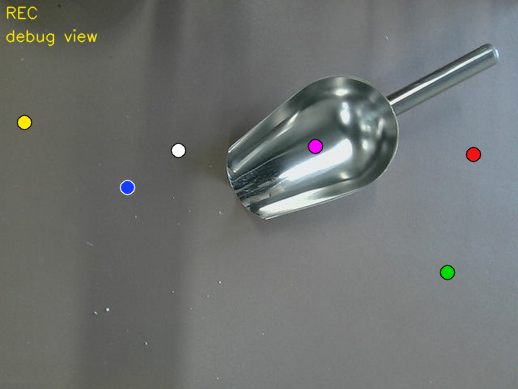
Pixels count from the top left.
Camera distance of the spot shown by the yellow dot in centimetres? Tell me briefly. Around 33.3 cm.
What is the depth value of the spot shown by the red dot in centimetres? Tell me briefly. It's about 35.6 cm away.
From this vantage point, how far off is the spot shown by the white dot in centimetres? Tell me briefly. It's roughly 34.0 cm from the lens.
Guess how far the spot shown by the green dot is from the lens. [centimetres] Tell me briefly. Close to 35.4 cm.
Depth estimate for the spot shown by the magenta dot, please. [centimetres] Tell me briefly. It's roughly 32.6 cm from the lens.
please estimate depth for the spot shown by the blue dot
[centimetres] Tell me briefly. I'd say 33.7 cm.
